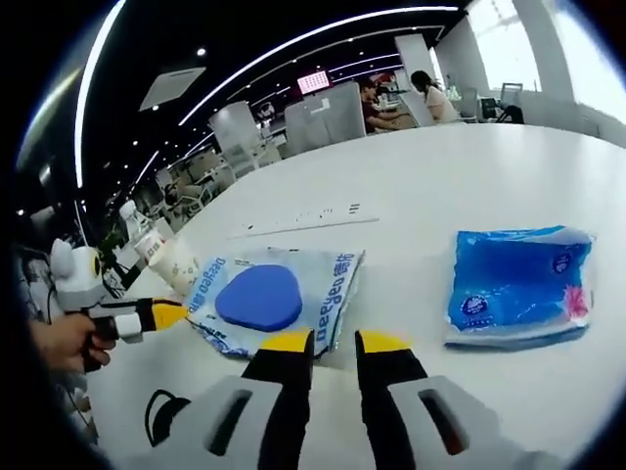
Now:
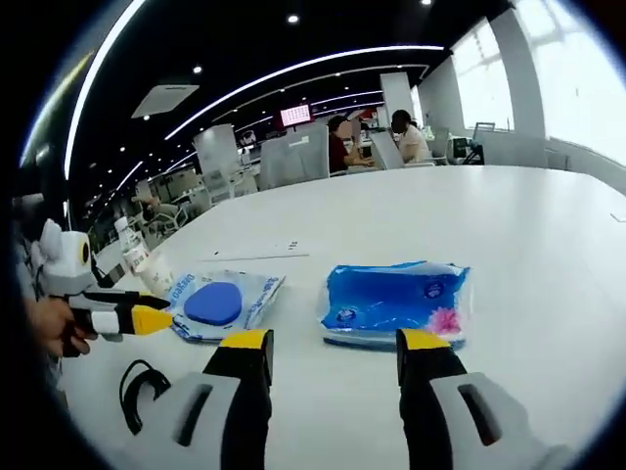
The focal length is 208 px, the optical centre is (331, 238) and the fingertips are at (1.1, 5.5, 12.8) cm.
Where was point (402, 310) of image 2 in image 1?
[535, 292]
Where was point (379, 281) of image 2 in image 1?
[509, 253]
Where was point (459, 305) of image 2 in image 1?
[583, 281]
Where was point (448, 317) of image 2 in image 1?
[575, 297]
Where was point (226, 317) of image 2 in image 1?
[283, 318]
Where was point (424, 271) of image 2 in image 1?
[558, 240]
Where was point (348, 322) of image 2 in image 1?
[485, 316]
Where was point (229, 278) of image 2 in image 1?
[275, 258]
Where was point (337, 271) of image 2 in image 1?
[470, 241]
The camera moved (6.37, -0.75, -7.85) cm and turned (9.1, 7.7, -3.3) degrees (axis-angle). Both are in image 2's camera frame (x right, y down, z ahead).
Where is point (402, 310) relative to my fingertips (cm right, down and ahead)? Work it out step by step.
Match in image 1: (535, 292)
Lens distortion: too large to triangulate
Depth ≈ 17.8 cm
Right of the camera ≈ 6.7 cm
Down from the camera ≈ 6.8 cm
From the fingertips = (right, down, depth) - fingertips = (6.7, 6.8, 17.8) - (1.1, 5.5, 12.8) = (5.6, 1.3, 5.0) cm
If I closed now, would that point be between the fingertips? no
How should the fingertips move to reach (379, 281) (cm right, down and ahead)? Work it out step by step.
Match in image 1: (509, 253)
Lens distortion: too large to triangulate
Depth ≈ 18.9 cm
Right of the camera ≈ 4.5 cm
Down from the camera ≈ 4.1 cm
From the fingertips = (right, down, depth) - fingertips = (4.5, 4.1, 18.9) - (1.1, 5.5, 12.8) = (3.4, -1.4, 6.1) cm
If I closed now, would that point be between the fingertips? no
